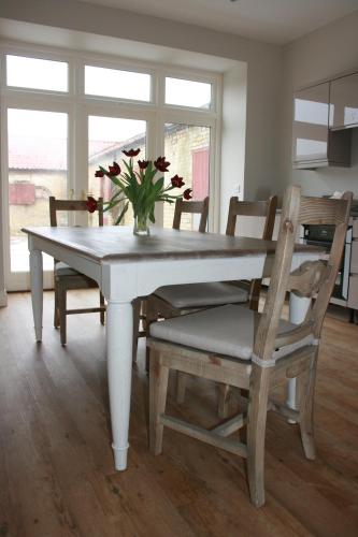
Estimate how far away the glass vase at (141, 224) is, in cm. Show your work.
Endpoints: (141, 216), (141, 236)
Real span ≈ 10.1 cm
Span in the image = 236 - 216 = 20 px
Focal length ≈ 470 px
Distance from the camera = focal length · real span / span in the image = 470 · 10.1 / 20 = 237.3 cm
